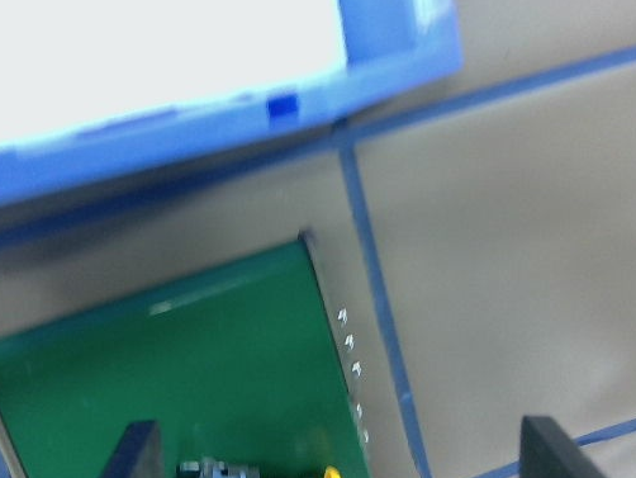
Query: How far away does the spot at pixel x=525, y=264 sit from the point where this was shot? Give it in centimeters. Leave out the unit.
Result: 39
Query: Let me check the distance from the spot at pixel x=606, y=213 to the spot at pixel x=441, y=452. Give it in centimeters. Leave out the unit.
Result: 19
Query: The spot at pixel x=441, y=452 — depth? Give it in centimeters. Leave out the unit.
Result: 40
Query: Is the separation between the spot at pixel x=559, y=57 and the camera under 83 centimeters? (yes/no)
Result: yes
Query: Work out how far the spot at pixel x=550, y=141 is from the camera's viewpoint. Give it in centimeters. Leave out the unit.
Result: 37
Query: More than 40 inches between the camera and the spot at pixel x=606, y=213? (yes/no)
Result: no
